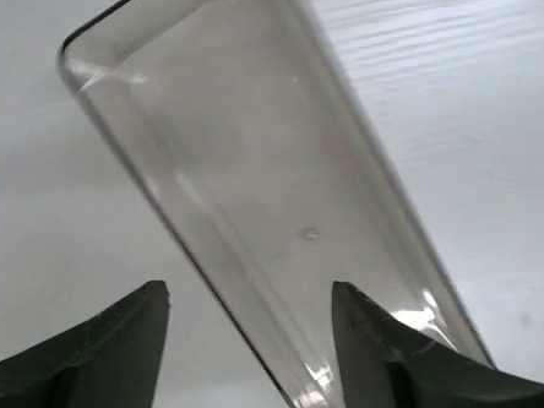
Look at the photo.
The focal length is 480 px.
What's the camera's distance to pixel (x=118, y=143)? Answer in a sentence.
Seen from the camera, pixel (x=118, y=143) lies at a depth of 22.1 cm.
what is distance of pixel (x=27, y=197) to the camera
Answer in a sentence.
The distance between the lens and pixel (x=27, y=197) is 22.5 cm.
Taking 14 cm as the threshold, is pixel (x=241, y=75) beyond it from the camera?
yes
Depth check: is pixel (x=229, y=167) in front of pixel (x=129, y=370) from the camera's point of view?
no
